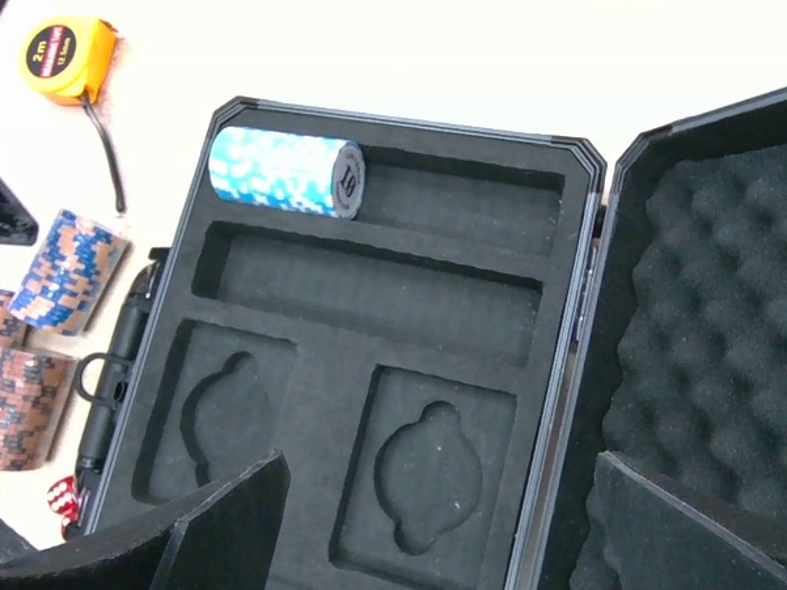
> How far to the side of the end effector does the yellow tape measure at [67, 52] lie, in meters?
left 0.249 meters
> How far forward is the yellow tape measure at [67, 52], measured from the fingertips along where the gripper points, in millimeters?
around 316 millimeters
